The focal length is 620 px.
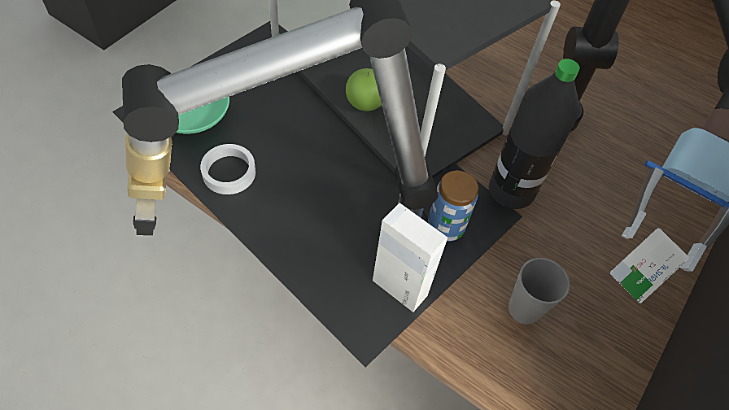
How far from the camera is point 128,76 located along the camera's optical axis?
0.639 meters

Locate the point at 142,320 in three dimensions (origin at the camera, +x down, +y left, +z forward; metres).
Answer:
(0.347, 0.669, 1.860)

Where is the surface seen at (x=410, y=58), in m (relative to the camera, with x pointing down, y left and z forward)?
(-0.308, -0.096, 1.293)

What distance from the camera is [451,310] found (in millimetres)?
1005

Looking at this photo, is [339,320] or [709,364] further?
[339,320]

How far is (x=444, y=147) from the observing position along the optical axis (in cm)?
116.8

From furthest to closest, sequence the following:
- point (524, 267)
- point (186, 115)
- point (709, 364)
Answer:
point (186, 115) > point (524, 267) > point (709, 364)

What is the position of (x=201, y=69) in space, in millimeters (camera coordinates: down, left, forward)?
(-139, 168, 635)

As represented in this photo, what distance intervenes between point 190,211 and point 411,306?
128.1 centimetres

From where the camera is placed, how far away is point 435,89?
0.890 m

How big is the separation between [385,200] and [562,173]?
34.8 cm

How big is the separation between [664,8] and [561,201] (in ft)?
2.147

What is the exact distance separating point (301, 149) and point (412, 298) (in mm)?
374

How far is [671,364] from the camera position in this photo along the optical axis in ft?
2.963

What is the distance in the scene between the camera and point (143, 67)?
2.100ft

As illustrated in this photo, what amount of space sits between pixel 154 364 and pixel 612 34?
1475 millimetres

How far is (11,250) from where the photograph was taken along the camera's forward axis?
195.8 cm

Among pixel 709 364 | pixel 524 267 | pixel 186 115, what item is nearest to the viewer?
pixel 709 364

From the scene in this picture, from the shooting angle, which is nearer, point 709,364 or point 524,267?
point 709,364

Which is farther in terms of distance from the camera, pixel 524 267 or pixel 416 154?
pixel 524 267

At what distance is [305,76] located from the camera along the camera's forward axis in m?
1.247

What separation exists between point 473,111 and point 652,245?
0.514 meters

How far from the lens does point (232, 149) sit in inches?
44.34
